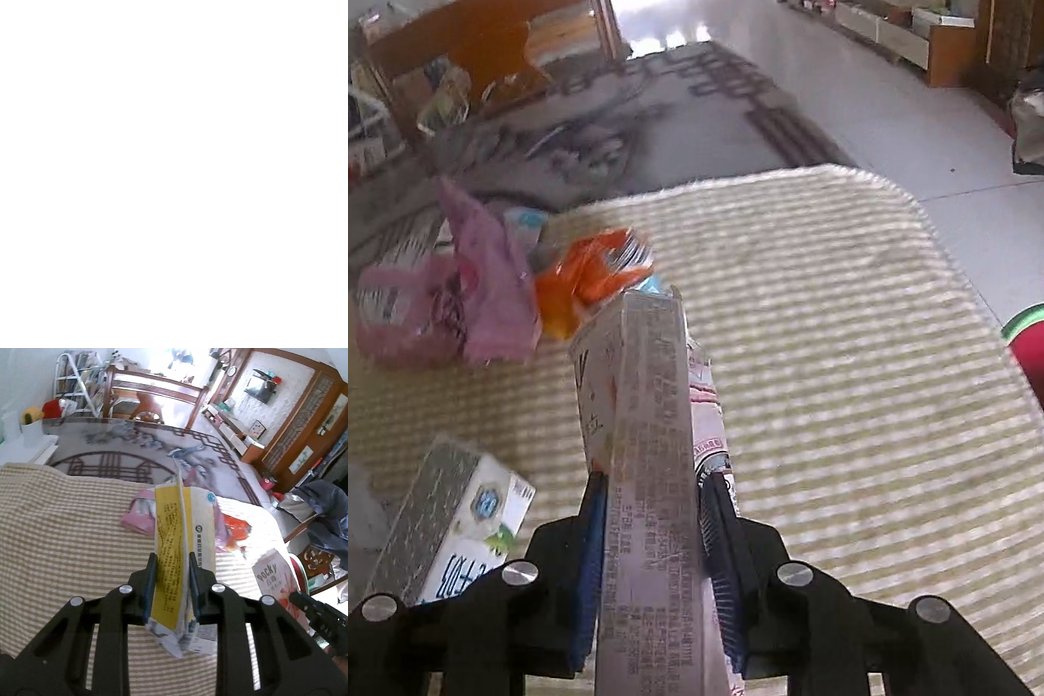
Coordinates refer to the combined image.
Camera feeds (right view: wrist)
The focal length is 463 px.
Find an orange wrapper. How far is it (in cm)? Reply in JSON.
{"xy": [593, 273], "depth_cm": 24.6}
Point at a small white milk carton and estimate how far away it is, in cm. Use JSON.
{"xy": [457, 522], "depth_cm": 18.8}
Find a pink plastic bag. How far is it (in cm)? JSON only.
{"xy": [457, 304], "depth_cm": 27.7}
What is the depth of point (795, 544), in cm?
20.1
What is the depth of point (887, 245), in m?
0.28
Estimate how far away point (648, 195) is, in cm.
36.5
